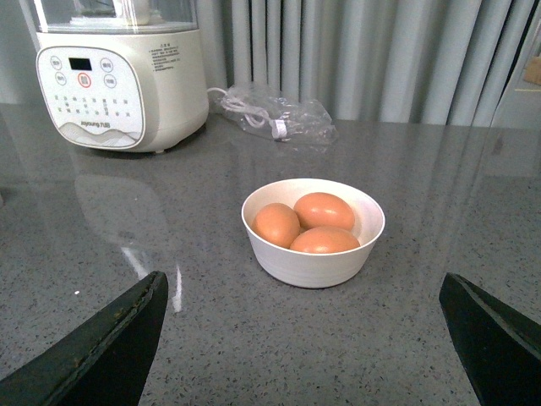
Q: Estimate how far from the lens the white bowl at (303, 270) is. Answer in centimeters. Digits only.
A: 24.9
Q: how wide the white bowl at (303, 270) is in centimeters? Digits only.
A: 10.4
